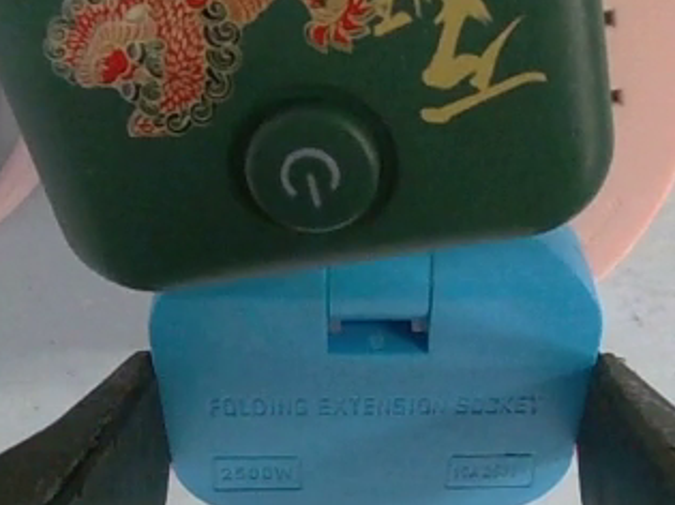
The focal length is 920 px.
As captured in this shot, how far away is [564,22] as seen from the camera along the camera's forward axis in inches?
3.13

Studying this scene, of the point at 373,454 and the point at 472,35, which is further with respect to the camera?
the point at 373,454

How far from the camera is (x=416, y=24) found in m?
0.080

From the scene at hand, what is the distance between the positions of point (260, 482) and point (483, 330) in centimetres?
4.5

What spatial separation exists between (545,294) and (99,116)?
0.219 ft

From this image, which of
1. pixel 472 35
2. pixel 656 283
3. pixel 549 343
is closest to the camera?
pixel 472 35

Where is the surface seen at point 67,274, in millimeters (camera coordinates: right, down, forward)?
(-57, 5, 200)

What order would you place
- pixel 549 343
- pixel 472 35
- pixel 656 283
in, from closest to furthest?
pixel 472 35 < pixel 549 343 < pixel 656 283

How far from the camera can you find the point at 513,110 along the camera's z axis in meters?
0.084

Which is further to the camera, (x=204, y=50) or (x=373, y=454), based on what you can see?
(x=373, y=454)

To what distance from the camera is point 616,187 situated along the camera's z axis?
15.0 cm

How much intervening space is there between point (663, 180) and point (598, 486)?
0.175 feet

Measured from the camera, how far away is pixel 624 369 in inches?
4.98

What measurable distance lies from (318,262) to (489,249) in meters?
0.037

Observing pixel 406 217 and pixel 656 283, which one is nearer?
pixel 406 217

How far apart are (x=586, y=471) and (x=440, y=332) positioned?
0.102 feet

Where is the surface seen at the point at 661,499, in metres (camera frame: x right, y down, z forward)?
(0.035, 0.026, 0.095)

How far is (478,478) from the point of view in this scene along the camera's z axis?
14.7 centimetres

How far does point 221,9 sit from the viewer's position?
0.267ft

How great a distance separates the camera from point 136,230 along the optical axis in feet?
0.307

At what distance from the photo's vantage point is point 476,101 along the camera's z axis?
8.3 cm

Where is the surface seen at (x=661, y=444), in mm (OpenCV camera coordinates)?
(36, 21, 99)
